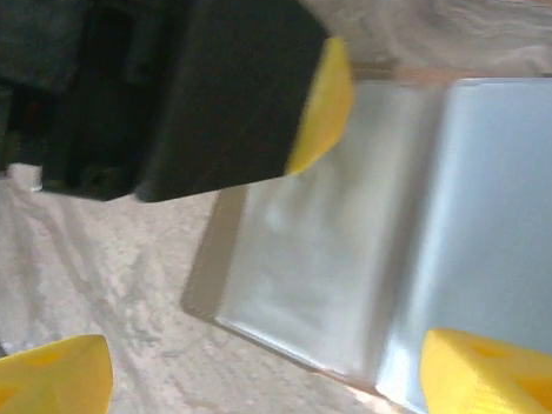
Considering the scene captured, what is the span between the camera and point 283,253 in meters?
0.17

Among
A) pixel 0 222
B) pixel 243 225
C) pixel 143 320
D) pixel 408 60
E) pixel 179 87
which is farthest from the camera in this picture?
pixel 0 222

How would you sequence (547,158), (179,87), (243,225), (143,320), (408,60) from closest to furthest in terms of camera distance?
(179,87)
(547,158)
(408,60)
(243,225)
(143,320)

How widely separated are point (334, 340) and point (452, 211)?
0.192ft

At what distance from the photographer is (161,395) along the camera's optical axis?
198 millimetres

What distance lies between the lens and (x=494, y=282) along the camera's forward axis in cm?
13.2

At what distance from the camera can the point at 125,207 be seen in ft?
0.71

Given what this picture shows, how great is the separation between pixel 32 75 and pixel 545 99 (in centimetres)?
12.9

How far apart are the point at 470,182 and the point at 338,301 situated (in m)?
0.06

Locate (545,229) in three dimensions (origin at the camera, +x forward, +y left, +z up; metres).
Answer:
(0.127, -0.073, -0.006)

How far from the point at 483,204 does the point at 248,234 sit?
0.277 ft

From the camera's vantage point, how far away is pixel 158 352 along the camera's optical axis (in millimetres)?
201

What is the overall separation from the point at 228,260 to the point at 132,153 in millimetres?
90

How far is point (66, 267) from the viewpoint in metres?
0.24

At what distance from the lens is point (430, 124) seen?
14.7 cm

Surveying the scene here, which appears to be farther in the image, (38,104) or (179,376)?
(179,376)

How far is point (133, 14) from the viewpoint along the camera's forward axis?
8.9 cm

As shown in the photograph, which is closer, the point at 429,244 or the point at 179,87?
the point at 179,87

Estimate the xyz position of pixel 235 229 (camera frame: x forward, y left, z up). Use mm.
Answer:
(183, 16, -9)

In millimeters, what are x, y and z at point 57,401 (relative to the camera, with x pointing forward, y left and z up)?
(73, 35, -31)

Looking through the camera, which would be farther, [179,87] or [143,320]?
[143,320]

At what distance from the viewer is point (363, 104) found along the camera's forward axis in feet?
0.52

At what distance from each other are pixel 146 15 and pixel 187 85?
16 mm
